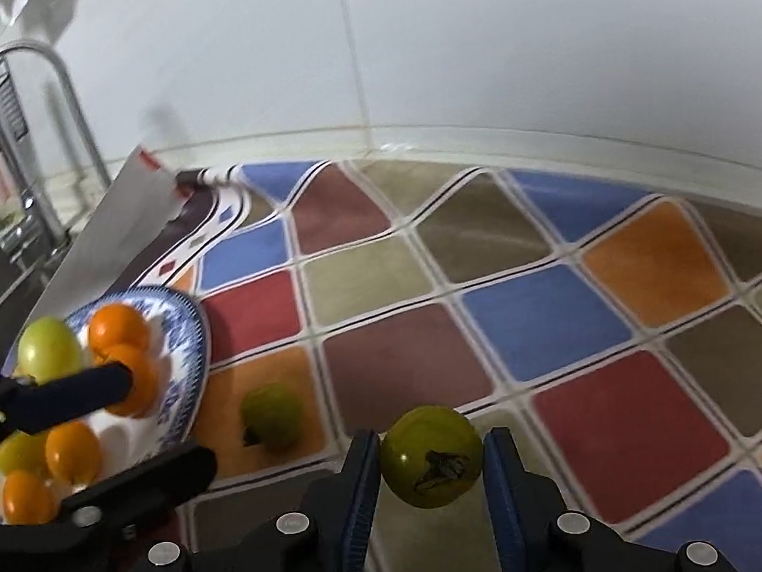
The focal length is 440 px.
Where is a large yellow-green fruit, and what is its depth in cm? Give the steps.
Location: (431, 454)
Endpoints: (394, 493), (467, 420)
Apparent span = sqrt((467 - 394)^2 + (493 - 420)^2) = 103 px
Physical span: about 2.8 cm
Depth = focal length * physical span / apparent span = 440 * 2.8 / 103 = 12.0 cm
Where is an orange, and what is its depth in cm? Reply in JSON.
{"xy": [71, 444], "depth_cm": 15.4}
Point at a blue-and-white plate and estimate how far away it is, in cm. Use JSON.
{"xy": [182, 344], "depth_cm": 22.1}
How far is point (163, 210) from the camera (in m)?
0.346
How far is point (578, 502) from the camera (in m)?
0.148
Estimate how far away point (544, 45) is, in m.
0.210
